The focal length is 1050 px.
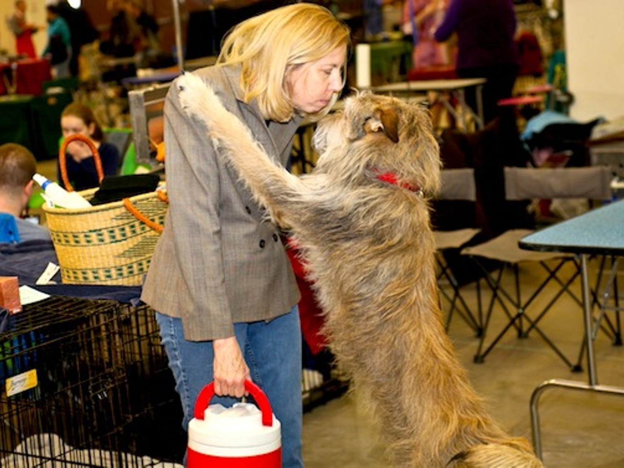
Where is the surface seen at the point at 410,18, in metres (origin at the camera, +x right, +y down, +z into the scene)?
(0.97, -2.13, 10.33)

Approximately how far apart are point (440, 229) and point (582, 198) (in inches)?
43.0

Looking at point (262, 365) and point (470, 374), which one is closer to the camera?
point (262, 365)

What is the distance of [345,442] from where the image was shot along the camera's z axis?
14.3 feet

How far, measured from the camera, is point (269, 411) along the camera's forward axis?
99.7 inches

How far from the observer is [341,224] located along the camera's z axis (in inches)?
105

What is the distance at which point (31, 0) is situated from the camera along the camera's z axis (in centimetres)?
1736

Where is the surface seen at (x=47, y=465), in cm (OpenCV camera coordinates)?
(-91, 80, 363)

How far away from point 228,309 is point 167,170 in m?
0.36

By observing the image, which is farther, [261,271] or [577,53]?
[577,53]

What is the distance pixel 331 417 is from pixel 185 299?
229 cm

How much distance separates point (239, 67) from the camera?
2574 millimetres

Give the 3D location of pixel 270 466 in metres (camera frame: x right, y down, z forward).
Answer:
(-0.10, 0.56, 2.51)

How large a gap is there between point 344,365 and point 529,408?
5.42 feet

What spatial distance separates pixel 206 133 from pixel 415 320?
0.71 metres

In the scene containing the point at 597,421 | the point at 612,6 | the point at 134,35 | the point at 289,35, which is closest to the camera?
the point at 289,35

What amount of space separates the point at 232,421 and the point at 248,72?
836 millimetres

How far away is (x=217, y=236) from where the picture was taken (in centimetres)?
246

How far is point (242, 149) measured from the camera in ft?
8.14

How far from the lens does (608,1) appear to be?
8115mm

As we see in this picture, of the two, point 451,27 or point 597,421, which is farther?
point 451,27

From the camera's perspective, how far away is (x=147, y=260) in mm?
3422

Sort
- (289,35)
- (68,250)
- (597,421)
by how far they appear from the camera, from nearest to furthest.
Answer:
(289,35) → (68,250) → (597,421)
